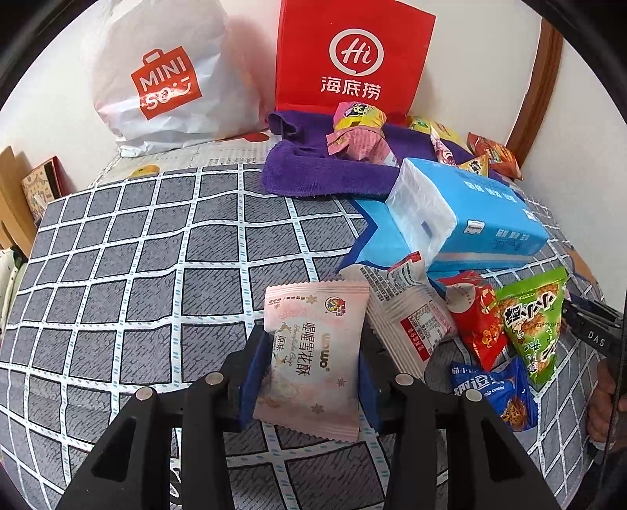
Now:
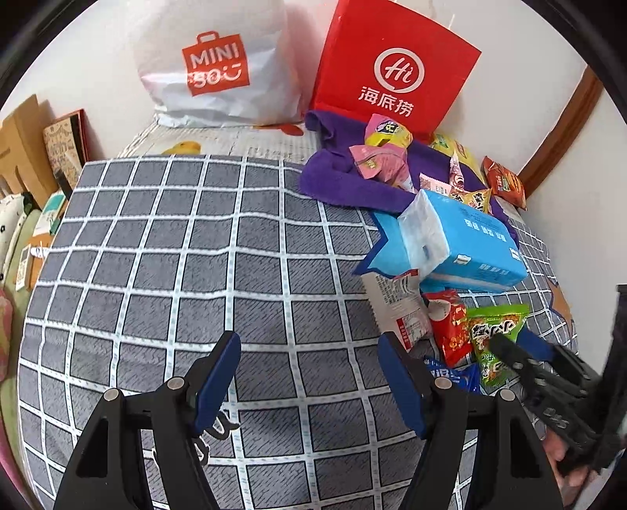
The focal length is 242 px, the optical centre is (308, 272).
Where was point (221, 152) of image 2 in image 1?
[178, 168]
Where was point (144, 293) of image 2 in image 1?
[91, 328]
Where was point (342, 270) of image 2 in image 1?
[322, 270]
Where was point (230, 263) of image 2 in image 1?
[177, 282]
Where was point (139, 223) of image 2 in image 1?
[92, 254]
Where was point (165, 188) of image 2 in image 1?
[118, 213]
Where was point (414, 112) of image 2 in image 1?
[382, 93]
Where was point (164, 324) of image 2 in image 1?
[108, 363]
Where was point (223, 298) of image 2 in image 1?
[169, 326]
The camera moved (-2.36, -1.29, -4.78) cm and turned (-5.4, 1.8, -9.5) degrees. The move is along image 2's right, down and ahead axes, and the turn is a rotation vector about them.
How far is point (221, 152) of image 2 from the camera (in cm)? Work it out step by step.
Same point in image 1: (178, 168)
Lens distortion: too large to triangulate
Estimated depth ≈ 26.3 cm
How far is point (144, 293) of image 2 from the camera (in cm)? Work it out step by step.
Same point in image 1: (91, 328)
Lens distortion: too large to triangulate
Estimated depth ≈ 14.8 cm
